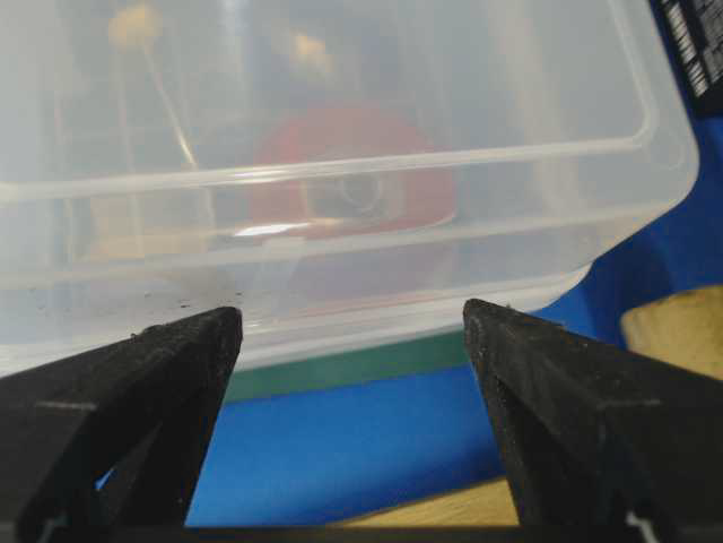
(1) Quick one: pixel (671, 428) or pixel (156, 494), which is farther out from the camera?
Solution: Pixel (156, 494).
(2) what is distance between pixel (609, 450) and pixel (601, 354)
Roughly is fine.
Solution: About 1 in.
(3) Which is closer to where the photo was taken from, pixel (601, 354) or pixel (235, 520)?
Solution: Pixel (601, 354).
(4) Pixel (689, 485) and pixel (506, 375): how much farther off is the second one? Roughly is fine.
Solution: About 2 in.
